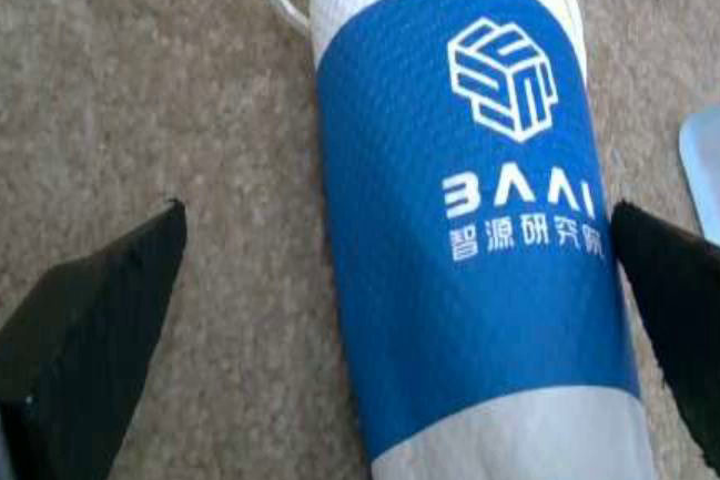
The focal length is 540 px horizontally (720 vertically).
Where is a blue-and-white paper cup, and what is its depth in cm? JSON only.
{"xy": [489, 351], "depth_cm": 11.2}
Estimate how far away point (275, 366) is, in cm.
13.9
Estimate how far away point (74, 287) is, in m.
0.086
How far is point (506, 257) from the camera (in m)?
0.117
